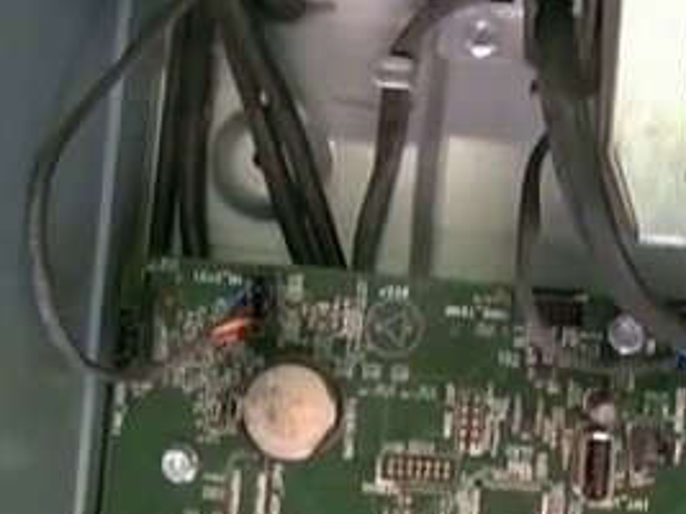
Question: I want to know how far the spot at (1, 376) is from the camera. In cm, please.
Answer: 18.4 centimetres

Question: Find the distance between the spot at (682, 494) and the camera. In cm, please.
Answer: 21.4 centimetres

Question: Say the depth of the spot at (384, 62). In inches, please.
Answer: 9.2 inches

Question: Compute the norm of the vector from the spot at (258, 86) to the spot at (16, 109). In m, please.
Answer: 0.067 metres

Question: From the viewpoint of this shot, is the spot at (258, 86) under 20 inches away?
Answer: yes

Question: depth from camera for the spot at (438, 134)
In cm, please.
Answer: 23.6 centimetres

